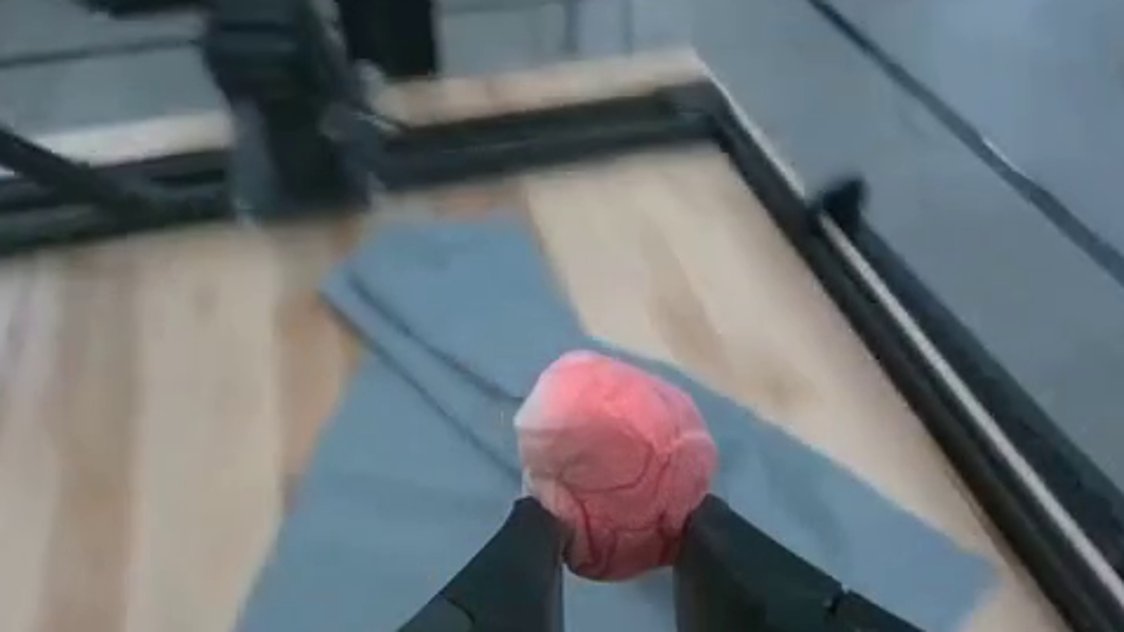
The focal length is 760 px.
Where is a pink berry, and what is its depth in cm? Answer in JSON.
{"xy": [610, 464], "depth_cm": 9.9}
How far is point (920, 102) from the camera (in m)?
2.444
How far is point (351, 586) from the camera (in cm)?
42.0
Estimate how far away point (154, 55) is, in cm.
251.5
